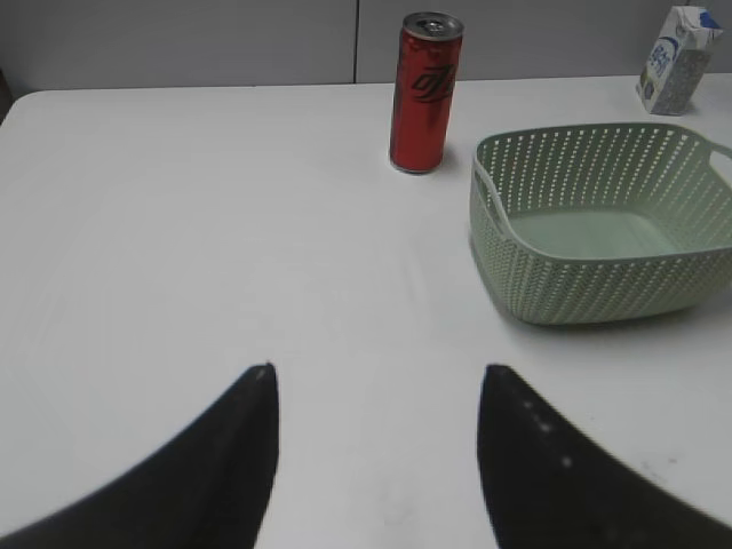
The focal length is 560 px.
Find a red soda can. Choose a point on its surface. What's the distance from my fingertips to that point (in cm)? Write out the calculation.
Where the fingertips would meet: at (376, 404), depth ≈ 12.0 cm
Red soda can: at (426, 93), depth ≈ 49.5 cm
Forward = object depth - fingertip depth = 49.5 - 12.0 = 37.5 cm
Right of the fingertips ≈ 5.0 cm
Down from the fingertips ≈ -17.5 cm
Distance = √(forward² + right² + down²) = √(37.5² + 5.0² + (-17.5)²) = 41.7 cm
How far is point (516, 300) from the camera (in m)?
0.400
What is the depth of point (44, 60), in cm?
60.2
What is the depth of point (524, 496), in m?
0.090
